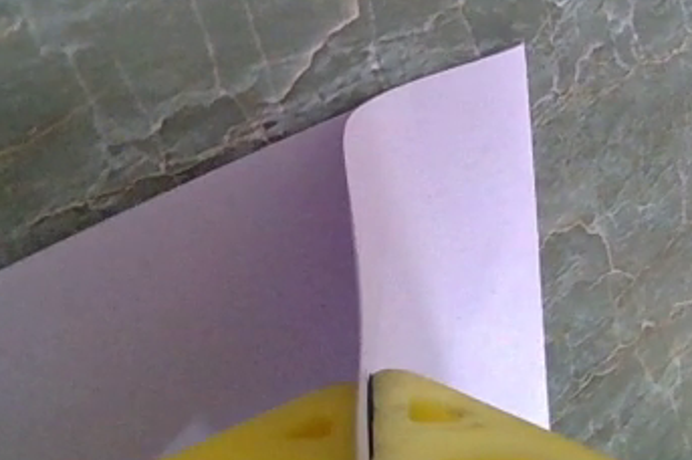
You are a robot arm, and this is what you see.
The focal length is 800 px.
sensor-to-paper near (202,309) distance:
10.0 cm
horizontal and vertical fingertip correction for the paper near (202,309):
2.3 cm to the left, then 0.7 cm up
